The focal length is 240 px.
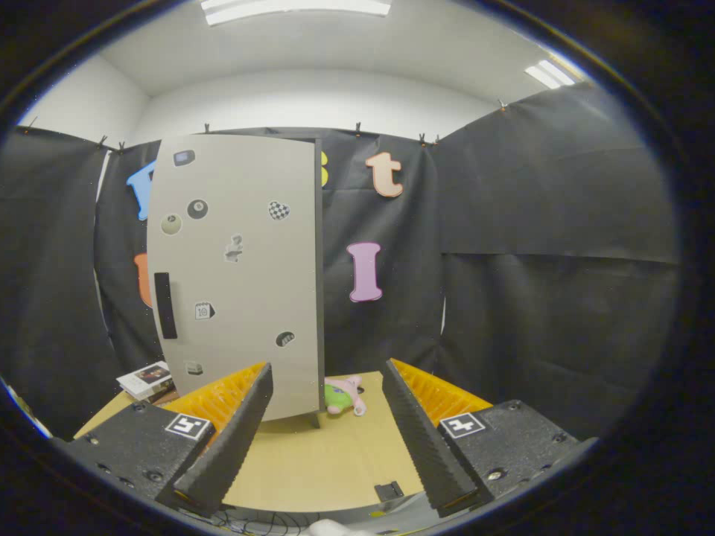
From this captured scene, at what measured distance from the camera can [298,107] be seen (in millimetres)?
1034

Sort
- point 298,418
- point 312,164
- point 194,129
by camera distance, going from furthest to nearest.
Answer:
point 194,129 → point 298,418 → point 312,164

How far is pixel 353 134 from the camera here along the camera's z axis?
1133mm

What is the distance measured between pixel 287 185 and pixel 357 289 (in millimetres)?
761

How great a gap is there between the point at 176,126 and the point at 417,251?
5.331 feet

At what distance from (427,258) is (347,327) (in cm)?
58.1

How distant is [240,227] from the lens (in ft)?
1.447

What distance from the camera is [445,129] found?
125.2 cm

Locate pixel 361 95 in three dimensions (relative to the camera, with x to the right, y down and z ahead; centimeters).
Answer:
(8.6, -124.4, 112.5)

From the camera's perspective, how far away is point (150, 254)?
0.331m

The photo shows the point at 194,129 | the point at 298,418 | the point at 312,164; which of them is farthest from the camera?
the point at 194,129

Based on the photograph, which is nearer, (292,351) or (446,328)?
(292,351)

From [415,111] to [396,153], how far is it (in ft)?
1.572

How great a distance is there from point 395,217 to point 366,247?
0.241m

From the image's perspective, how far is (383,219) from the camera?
118.5cm

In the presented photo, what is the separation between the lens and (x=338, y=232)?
1126 mm

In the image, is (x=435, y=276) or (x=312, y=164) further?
(x=435, y=276)

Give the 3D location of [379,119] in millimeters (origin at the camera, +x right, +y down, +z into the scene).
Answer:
(172, -1009, 1160)

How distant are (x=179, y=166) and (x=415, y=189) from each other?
1139mm

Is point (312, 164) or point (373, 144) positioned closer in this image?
point (312, 164)

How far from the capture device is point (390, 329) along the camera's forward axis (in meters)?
1.224

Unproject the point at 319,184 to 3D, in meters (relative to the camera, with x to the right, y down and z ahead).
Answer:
(-0.081, -0.222, 0.519)

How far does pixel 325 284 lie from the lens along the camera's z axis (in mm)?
1122
